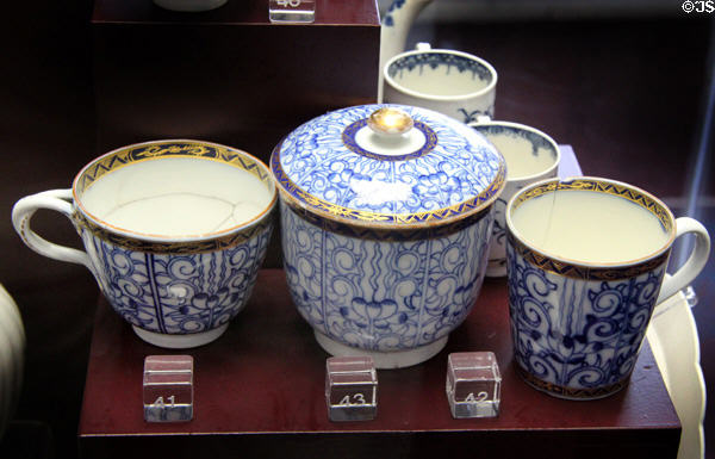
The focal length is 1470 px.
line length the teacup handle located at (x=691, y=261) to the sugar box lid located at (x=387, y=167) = 5.2 inches
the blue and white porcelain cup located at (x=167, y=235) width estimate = 4.3 inches
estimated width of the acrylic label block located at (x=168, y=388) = 0.8 inches
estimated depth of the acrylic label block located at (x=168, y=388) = 23.5 inches
